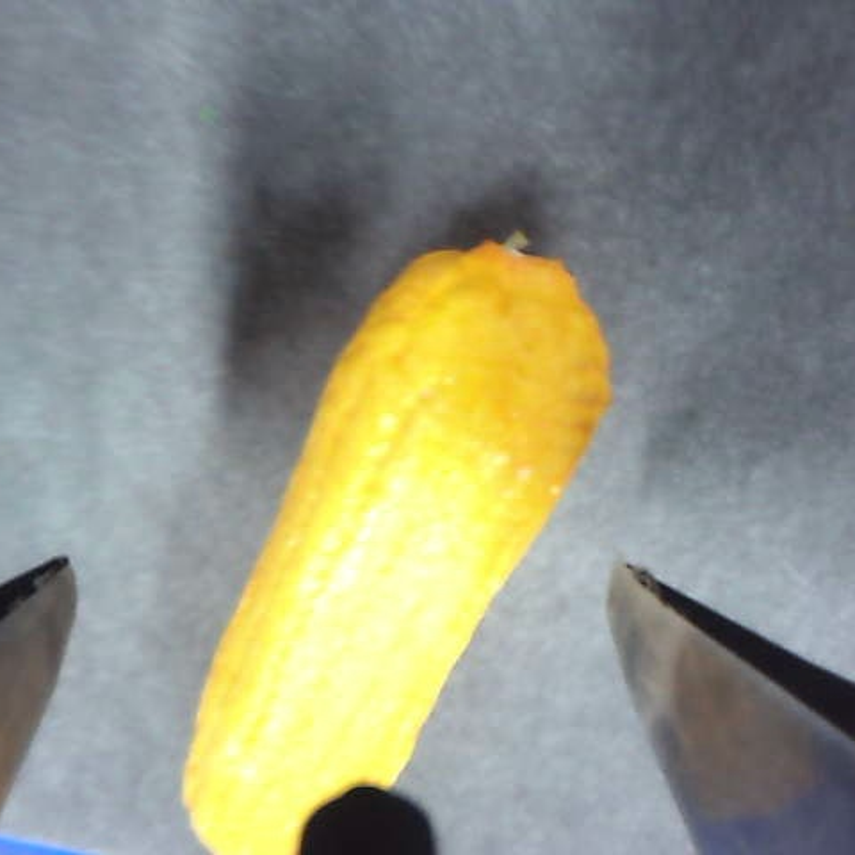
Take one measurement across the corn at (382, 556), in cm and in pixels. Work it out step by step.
Real size: about 4.0 cm
Edge pixels: (282, 503), (485, 611)
Size in the image = sqrt((485 - 282)^2 + (611 - 503)^2) = 230 px
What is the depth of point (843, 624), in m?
0.16
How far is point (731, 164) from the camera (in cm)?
14.0
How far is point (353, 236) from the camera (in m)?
0.15
